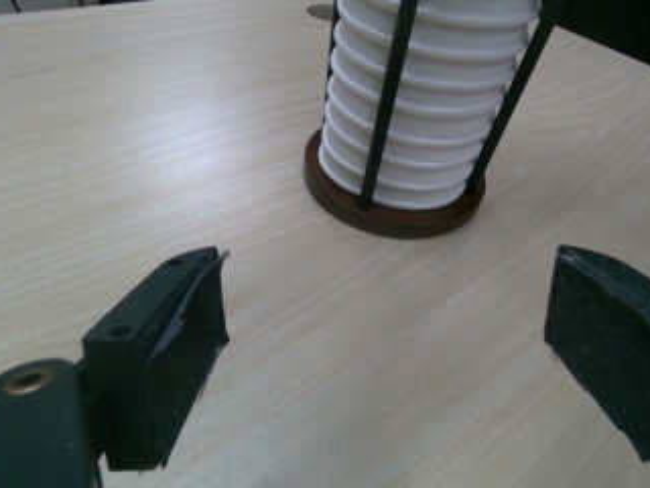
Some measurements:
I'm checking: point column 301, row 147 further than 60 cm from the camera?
nope
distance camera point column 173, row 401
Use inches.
I'd estimate 3.0 in.
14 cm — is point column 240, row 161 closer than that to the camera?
nope
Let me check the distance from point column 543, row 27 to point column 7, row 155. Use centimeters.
Straight line: 27.3 cm.
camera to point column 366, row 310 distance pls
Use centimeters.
19.4 cm.
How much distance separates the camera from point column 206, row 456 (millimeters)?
Point column 206, row 456 sits about 147 mm away.
